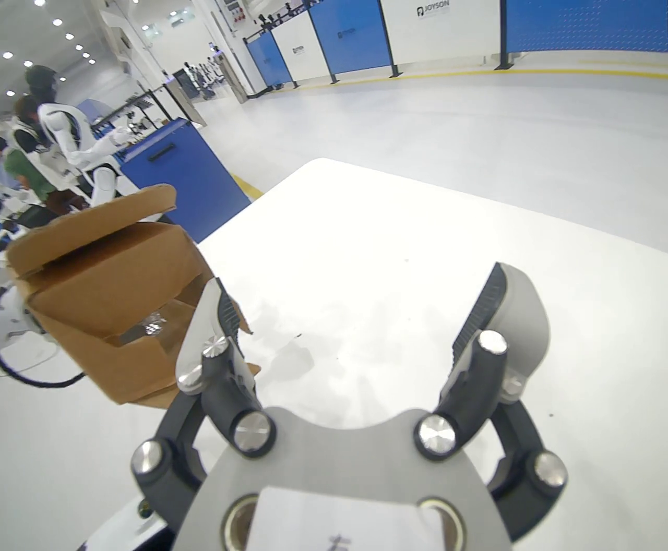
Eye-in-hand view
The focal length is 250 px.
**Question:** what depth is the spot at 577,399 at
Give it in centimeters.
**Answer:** About 23.3 cm.

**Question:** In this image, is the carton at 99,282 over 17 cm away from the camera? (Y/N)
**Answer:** N

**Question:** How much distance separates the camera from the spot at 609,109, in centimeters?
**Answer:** Approximately 151.2 cm.

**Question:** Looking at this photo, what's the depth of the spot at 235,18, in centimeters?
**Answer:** Depth: 455.5 cm.

